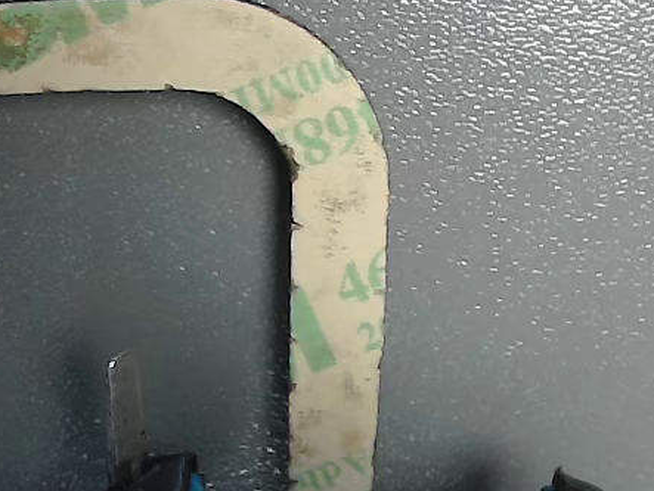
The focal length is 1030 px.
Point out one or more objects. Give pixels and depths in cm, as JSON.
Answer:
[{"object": "dark grey mat", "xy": [569, 182], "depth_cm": 11.7}]

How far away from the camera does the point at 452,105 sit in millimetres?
113

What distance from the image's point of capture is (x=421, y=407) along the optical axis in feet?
0.41

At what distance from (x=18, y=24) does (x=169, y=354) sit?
43 millimetres

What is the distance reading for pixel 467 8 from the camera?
109 millimetres

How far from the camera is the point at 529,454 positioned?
128 millimetres

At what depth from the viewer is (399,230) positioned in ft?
0.39

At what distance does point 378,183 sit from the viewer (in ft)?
0.37

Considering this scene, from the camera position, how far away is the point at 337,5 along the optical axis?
0.11 metres

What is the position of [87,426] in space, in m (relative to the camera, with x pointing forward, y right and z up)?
(0.124, -0.030, -0.023)

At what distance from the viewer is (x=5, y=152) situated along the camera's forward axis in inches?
4.37

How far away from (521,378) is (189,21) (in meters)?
0.06

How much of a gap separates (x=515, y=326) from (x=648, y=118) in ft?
0.10

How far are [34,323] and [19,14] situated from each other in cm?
3.8

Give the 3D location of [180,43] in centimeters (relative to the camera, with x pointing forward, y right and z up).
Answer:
(10.5, -1.5, 2.1)
